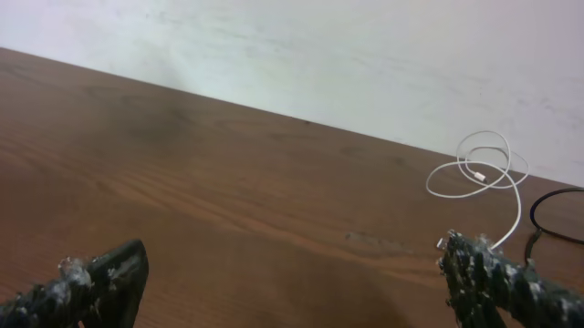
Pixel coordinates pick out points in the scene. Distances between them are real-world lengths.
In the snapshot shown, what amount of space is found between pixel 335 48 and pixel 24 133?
1.691ft

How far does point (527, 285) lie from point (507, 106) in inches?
23.14

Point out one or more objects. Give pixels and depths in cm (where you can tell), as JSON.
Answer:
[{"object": "white wall", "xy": [318, 55], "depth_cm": 56.0}, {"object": "white cable", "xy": [482, 173]}]

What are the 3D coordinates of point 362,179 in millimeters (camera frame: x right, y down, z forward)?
(116, 26, 467)

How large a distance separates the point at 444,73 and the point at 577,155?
292 mm

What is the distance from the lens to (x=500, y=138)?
55.7 cm

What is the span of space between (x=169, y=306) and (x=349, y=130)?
47.2cm

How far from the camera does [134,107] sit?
0.55 metres

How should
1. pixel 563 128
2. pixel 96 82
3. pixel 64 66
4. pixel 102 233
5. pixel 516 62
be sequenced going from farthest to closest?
pixel 64 66 > pixel 96 82 > pixel 563 128 > pixel 516 62 > pixel 102 233

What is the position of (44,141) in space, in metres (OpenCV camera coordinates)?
(-0.351, -0.030, 0.420)

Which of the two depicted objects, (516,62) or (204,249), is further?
(516,62)

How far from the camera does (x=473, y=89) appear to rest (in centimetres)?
52.8

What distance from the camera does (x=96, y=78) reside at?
2.119 ft

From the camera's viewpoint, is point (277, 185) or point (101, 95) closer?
point (277, 185)

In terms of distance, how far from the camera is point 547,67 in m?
0.49

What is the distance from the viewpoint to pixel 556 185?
1.818ft

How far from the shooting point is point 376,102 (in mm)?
578

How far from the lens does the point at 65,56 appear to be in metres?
0.69
